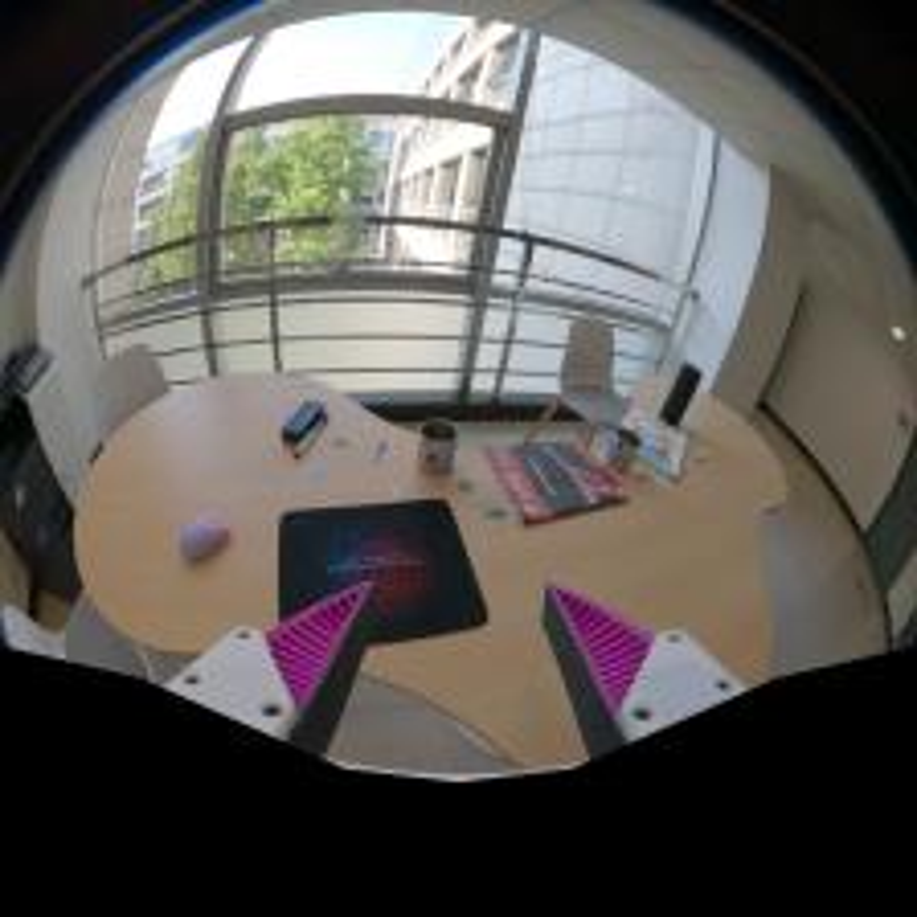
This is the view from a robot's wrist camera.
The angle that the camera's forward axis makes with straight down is 50 degrees.
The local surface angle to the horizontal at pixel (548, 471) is 2 degrees.
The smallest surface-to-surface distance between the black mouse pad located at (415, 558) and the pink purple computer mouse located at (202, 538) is 89 millimeters.
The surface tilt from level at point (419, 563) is 1 degree.
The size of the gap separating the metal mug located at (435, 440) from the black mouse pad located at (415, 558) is 69 millimeters.
